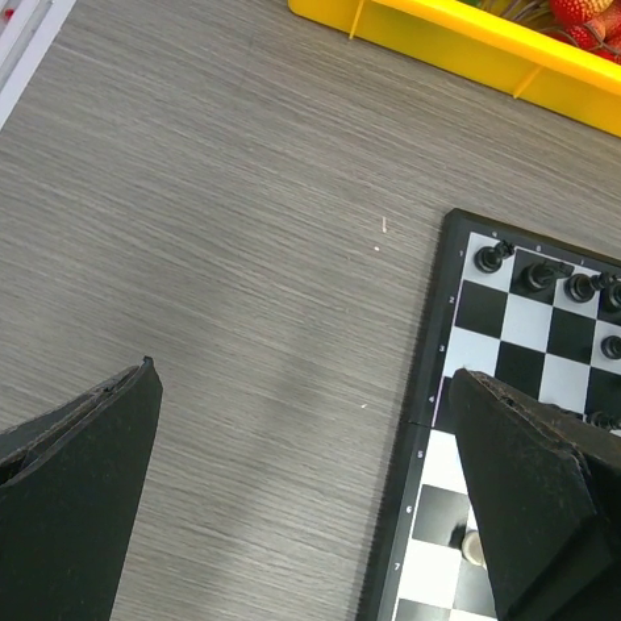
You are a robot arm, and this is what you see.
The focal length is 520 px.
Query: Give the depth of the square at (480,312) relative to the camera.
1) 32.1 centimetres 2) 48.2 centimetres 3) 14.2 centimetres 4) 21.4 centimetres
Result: 1) 32.1 centimetres
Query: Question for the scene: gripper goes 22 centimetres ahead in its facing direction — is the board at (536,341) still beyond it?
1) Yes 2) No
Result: 2) No
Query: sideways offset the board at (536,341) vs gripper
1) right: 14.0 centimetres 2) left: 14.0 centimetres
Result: 1) right: 14.0 centimetres
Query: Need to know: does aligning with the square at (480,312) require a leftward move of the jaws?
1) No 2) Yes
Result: 1) No
